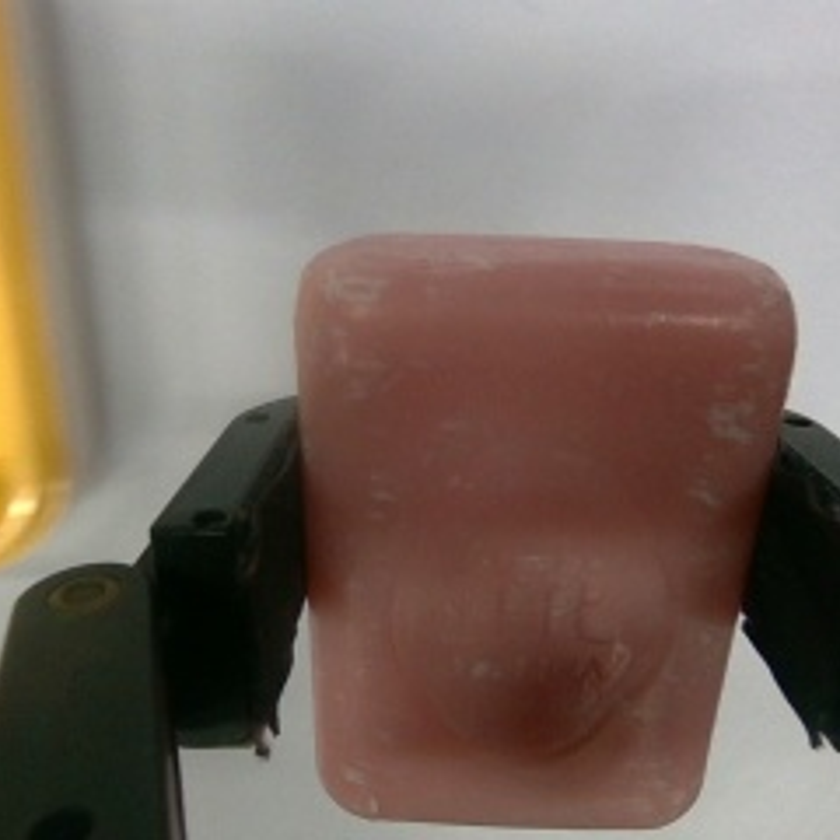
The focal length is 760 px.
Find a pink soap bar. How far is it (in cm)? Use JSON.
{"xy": [540, 376], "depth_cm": 6.7}
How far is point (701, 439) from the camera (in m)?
0.068
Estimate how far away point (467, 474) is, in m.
0.071
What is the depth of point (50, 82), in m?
0.167
